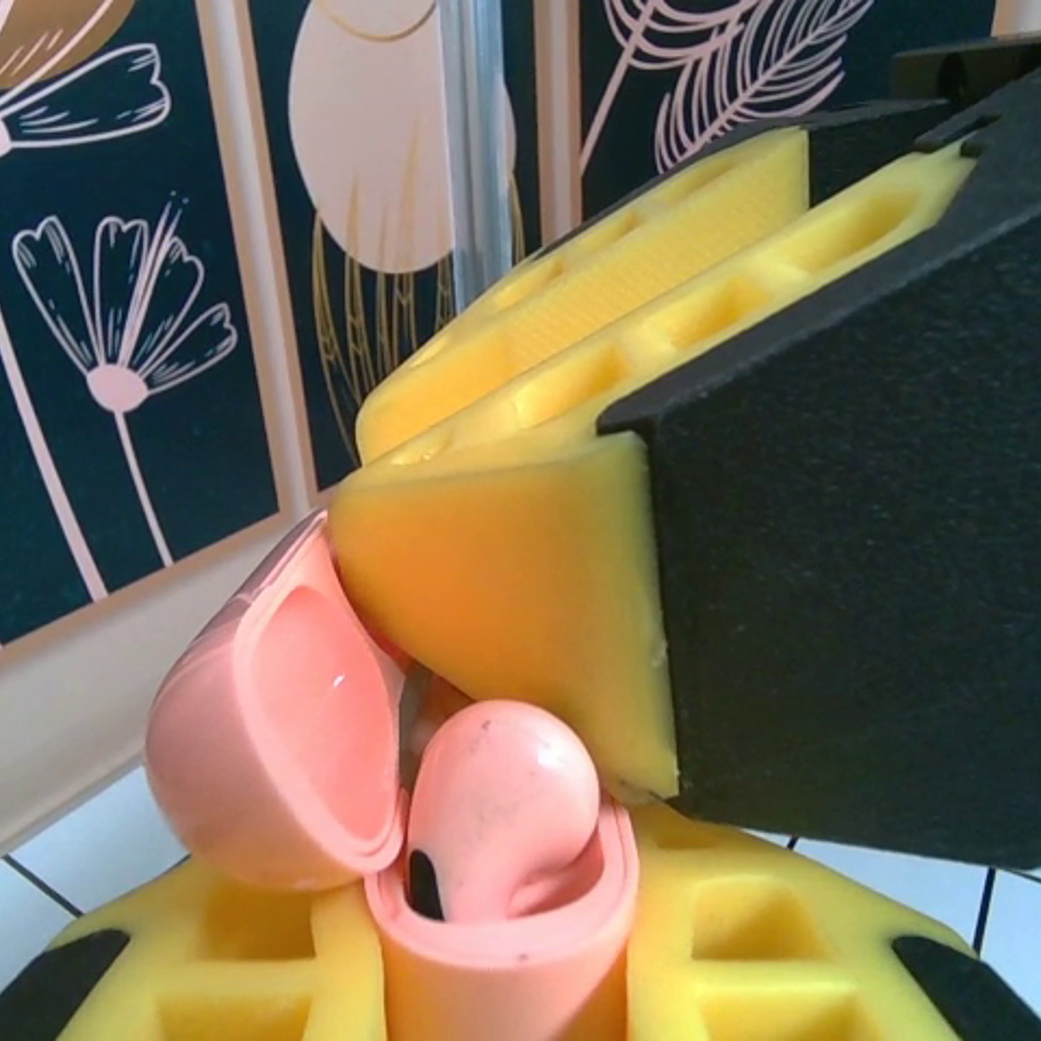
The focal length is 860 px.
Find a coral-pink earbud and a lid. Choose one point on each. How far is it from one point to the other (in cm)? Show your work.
Coral-pink earbud: pixel (506, 801), depth ~ 6.5 cm
Lid: pixel (274, 716), depth ~ 6.4 cm
Difference in the image plane ~ 1.9 cm
Depth difference = 6.5 - 6.4 = 0.1 cm
Distance = sqrt(difference in the image plane**2 + depth difference**2) = sqrt(1.9**2 + 0.1**2) = 1.9 cm
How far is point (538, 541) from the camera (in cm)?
6.5
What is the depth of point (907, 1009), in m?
0.055
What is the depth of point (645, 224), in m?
0.100
